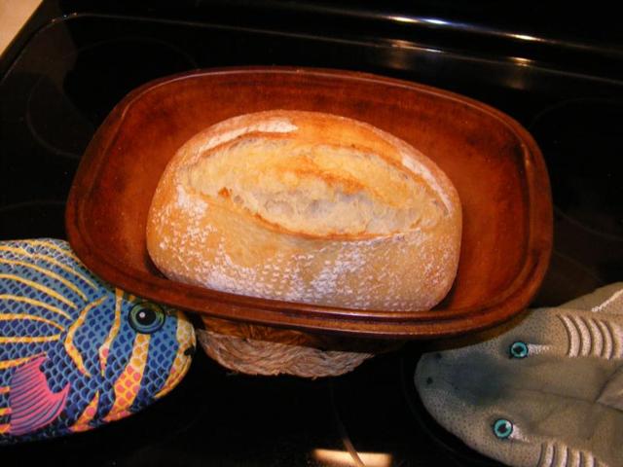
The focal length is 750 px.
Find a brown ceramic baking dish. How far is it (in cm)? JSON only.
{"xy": [374, 99], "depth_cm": 60.7}
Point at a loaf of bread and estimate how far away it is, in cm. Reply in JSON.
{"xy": [308, 215], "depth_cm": 52.9}
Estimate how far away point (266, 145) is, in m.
0.56
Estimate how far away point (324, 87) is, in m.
0.61
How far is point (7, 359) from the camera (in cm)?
56.0
